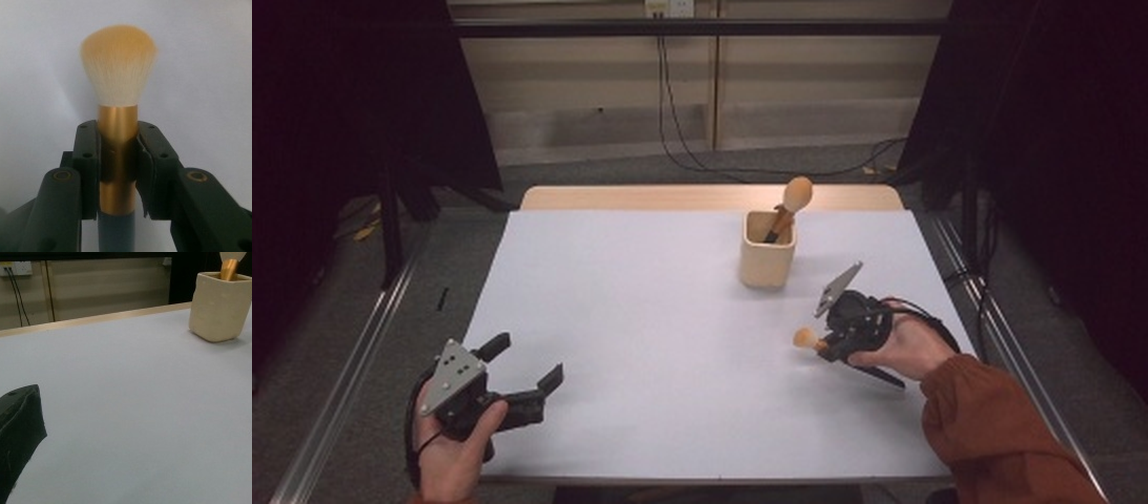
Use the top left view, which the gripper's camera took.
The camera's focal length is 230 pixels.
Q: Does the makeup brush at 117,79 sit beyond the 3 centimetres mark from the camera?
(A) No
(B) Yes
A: (B) Yes
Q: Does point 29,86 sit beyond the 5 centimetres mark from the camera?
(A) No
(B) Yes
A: (B) Yes
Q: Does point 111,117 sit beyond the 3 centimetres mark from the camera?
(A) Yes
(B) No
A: (A) Yes
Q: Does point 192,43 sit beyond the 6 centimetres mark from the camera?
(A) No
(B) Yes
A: (B) Yes
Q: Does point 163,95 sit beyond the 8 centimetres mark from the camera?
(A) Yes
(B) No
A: (A) Yes
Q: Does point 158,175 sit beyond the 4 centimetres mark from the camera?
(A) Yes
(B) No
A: (A) Yes
